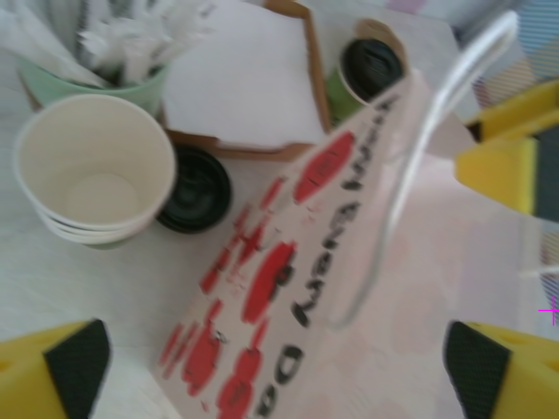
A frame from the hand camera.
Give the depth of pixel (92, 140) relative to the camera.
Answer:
0.254 m
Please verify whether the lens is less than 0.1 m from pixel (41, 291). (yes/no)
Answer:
no
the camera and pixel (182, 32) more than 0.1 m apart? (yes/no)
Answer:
yes
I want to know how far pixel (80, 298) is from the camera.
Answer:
0.318 m
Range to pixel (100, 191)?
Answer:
0.301 m
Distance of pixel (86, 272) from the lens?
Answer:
0.325 m
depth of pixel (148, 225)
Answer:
0.361 m
